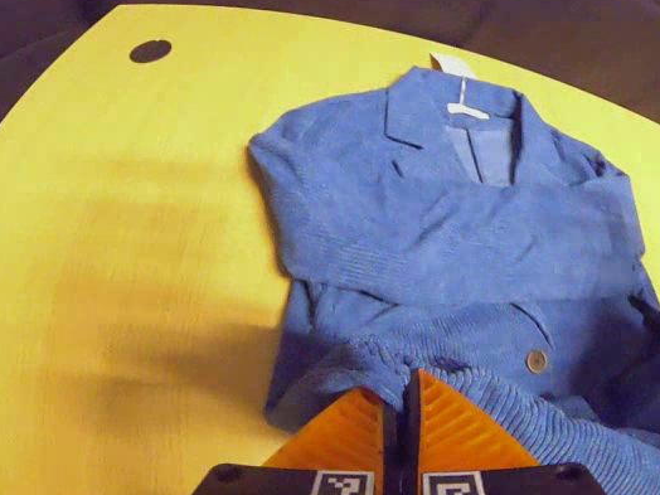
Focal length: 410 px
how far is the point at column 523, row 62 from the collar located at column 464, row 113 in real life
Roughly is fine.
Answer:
22cm
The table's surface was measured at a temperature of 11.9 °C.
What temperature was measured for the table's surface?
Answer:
11.9 °C
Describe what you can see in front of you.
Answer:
A blue ribbed jacket lies on a yellow tabletop, with a sleeve folded across its front. My orange gripper fingers are at the lower edge of the garment, and there is a dark round spot on the table near its far left corner.
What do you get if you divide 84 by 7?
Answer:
Dividing 84 by 7 gives 12.
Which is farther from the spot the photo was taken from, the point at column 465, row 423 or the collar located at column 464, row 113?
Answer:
the collar located at column 464, row 113
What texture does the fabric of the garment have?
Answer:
Ribbed, like corduroy
